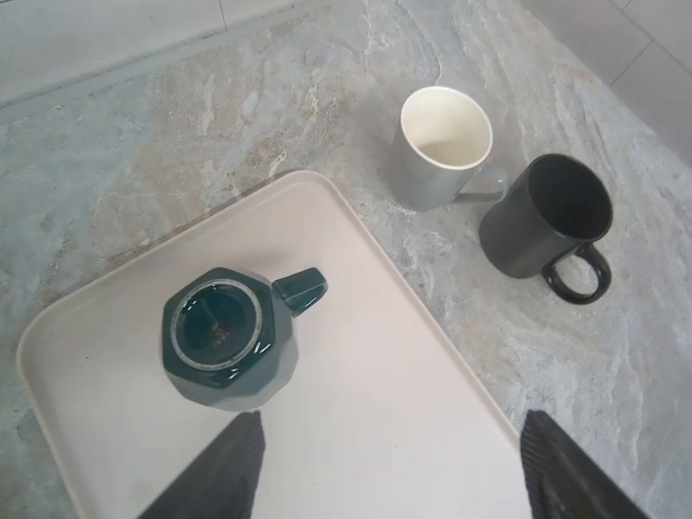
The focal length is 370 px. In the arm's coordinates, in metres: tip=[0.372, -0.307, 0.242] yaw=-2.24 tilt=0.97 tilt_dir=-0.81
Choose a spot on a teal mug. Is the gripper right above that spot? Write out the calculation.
Teal mug: at (223, 335)
Spot straight below the gripper: (340, 424)
Gap right in the image ≈ -0.071 m
Gap up in the image ≈ 0.040 m
Image right, in the arm's axes = (cos(yaw), sin(yaw)) = (cos(-2.24), sin(-2.24)) = (-0.620, -0.784)
Image up, in the arm's axes = (-sin(yaw), cos(yaw)) = (0.784, -0.620)
Move = gap right * image right + gap up * image up = -0.071 * (-0.620, -0.784) + 0.040 * (0.784, -0.620) = (0.075, 0.031) m
Goal = tip + move = (0.372, -0.307) + (0.075, 0.031) = (0.447, -0.276) m
Distance to move = sqrt(0.075^2 + 0.031^2) = 0.081 m
Lined up (within 0.02 m)? 0.081 >= 0.02, so no
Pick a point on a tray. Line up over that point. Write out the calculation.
Tray: at (367, 439)
Spot straight below the gripper: (340, 424)
Gap right in the image ≈ 0.022 m
Gap up in the image ≈ -0.009 m
Image right, in the arm's axes = (cos(yaw), sin(yaw)) = (cos(-2.24), sin(-2.24)) = (-0.620, -0.784)
Image up, in the arm's axes = (-sin(yaw), cos(yaw)) = (0.784, -0.620)
Move = gap right * image right + gap up * image up = 0.022 * (-0.620, -0.784) + (-0.009) * (0.784, -0.620) = (-0.021, -0.012) m
Goal = tip + move = (0.372, -0.307) + (-0.021, -0.012) = (0.351, -0.319) m
Distance to move = sqrt((-0.021)^2 + (-0.012)^2) = 0.024 m
Lined up already (within 0.02 m)? 0.024 >= 0.02, so no
